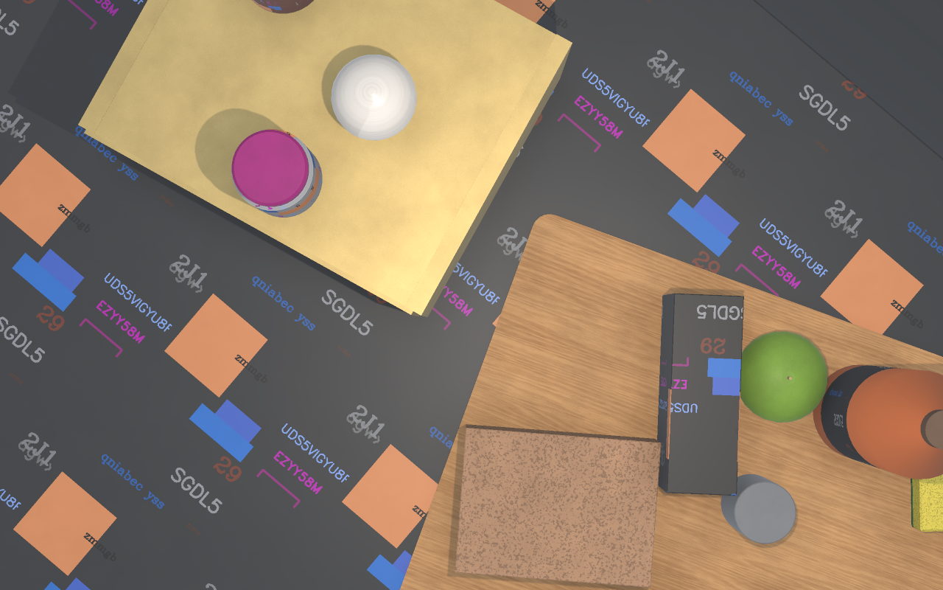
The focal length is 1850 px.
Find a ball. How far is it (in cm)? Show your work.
Pixel: (373, 97)
Edges: (374, 54), (374, 139)
Size in pixels = 139 - 54 = 85 px
Actual size ≈ 6.7 cm
Depth = focal length × actual size / size in pixels = 1850 × 6.7 / 85 = 145.8 cm
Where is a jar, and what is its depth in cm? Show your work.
Pixel: (276, 173)
Edges: (257, 208), (297, 137)
Size in pixels = √((297 - 257)² + (208 - 137)²) = 81 px
Actual size ≈ 6.1 cm
Depth = focal length × actual size / size in pixels = 1850 × 6.1 / 81 = 139.3 cm
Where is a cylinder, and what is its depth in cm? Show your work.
Pixel: (759, 509)
Edges: (736, 491), (789, 531)
Size in pixels = √((789 - 736)² + (531 - 491)²) = 66 px
Actual size ≈ 5.8 cm
Depth = focal length × actual size / size in pixels = 1850 × 5.8 / 66 = 162.6 cm
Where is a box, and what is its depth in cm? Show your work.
Pixel: (558, 506)
Edges: (461, 498), (655, 513)
Size in pixels = √((655 - 461)² + (513 - 498)²) = 195 px
Actual size ≈ 17.5 cm
Depth = focal length × actual size / size in pixels = 1850 × 17.5 / 195 = 166.0 cm
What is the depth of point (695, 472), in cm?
162.6
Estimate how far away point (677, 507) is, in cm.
172.6
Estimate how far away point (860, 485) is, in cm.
172.6
